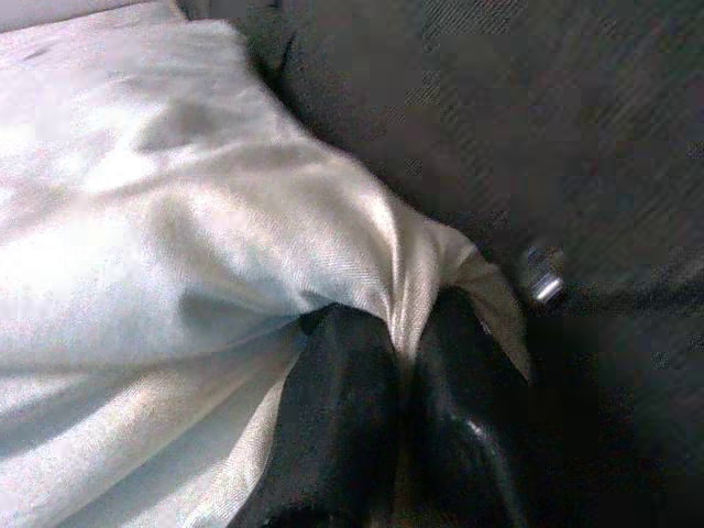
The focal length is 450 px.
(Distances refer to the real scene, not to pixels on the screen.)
Q1. Straight-line distance, point (x=89, y=416) to point (x=140, y=289)?
A1. 31 millimeters

Q2. How much distance separates the camera from point (x=292, y=339)?
A2. 90 millimeters

Q3. Distance of point (x=399, y=303) relative to point (x=395, y=222)?
A3. 16 millimeters

Q4. From point (x=198, y=441), how far is point (x=370, y=287)?
A4. 48 millimeters

